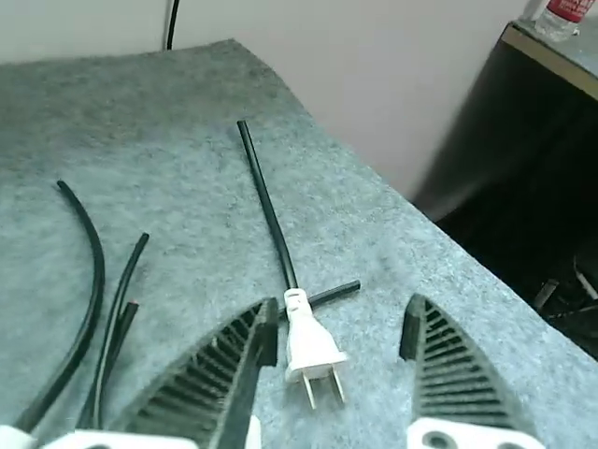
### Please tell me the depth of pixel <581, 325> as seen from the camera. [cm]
It's 102.4 cm away.

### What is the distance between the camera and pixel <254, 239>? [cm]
Roughly 29.5 cm from the viewpoint.

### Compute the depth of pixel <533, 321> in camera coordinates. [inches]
It's 11.7 in away.

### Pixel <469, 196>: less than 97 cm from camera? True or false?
False

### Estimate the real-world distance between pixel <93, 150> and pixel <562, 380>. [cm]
It comes to 35.7 cm.

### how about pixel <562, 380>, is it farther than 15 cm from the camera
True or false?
True

